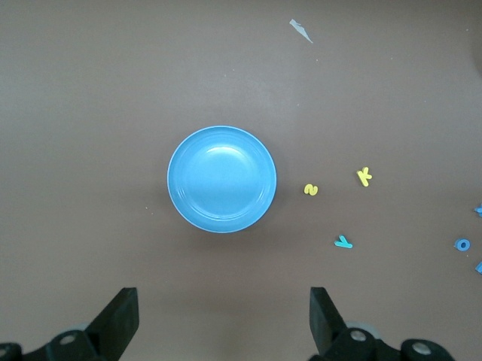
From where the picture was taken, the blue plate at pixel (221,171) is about 546 mm away.
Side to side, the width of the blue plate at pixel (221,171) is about 197 mm.
